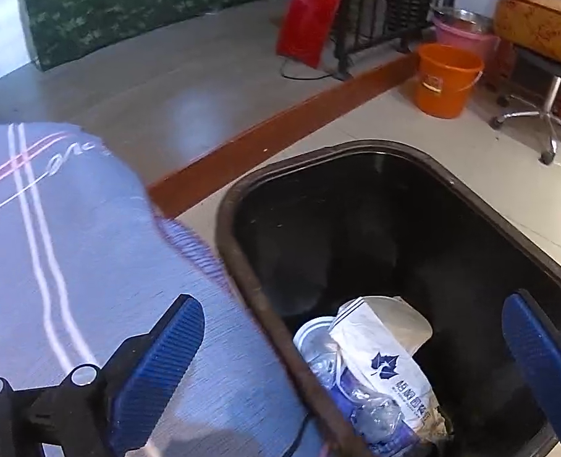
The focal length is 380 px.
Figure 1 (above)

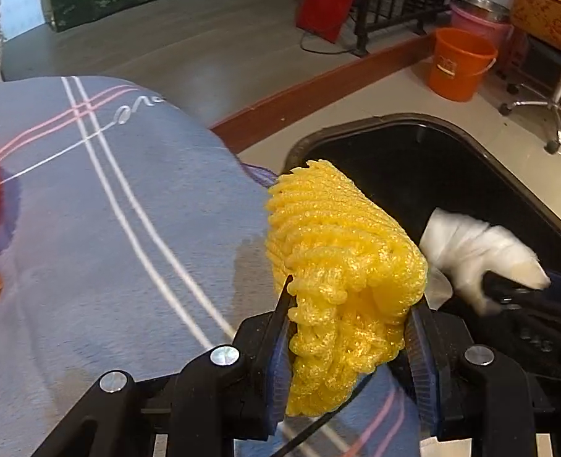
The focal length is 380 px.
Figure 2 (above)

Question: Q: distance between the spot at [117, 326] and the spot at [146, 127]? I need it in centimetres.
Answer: distance from the spot at [117, 326] to the spot at [146, 127] is roughly 16.9cm

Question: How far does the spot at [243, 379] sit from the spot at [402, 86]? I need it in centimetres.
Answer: The real-world distance between the spot at [402, 86] and the spot at [243, 379] is approximately 166.9cm.

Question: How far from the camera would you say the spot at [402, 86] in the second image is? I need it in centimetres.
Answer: From the lens, the spot at [402, 86] in the second image is about 152.1cm away.

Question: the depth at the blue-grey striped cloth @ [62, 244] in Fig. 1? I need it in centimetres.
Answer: The z-distance from the camera to the blue-grey striped cloth @ [62, 244] in Fig. 1 is 22.3cm.

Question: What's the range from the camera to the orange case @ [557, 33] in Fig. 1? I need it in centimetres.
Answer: The distance between the lens and the orange case @ [557, 33] in Fig. 1 is 94.9cm.

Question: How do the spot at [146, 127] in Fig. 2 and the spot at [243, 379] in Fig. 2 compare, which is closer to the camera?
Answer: Checking the spot at [146, 127] in Fig. 2 against the spot at [243, 379] in Fig. 2, the one with less depth is the spot at [243, 379] in Fig. 2.

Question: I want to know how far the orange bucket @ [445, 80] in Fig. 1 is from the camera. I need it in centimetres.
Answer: The orange bucket @ [445, 80] in Fig. 1 has a depth from the camera of 133.8cm.

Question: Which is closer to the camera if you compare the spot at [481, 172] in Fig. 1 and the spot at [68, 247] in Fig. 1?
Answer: Looking at the spot at [481, 172] in Fig. 1 and the spot at [68, 247] in Fig. 1, the camera sits closer to the spot at [68, 247] in Fig. 1.

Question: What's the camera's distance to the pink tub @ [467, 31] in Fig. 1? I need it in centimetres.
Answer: The camera is separated from the pink tub @ [467, 31] in Fig. 1 by 145.2cm.

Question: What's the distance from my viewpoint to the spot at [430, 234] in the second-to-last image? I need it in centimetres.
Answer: The depth of the spot at [430, 234] in the second-to-last image is 34.7cm.

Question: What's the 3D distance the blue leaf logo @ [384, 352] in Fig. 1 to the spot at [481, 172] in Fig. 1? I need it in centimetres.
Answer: A straight line from the blue leaf logo @ [384, 352] in Fig. 1 to the spot at [481, 172] in Fig. 1 would be 106.9cm long.

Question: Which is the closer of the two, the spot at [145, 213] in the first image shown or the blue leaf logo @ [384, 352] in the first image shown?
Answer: Out of the spot at [145, 213] in the first image shown and the blue leaf logo @ [384, 352] in the first image shown, closest to the camera is the spot at [145, 213] in the first image shown.

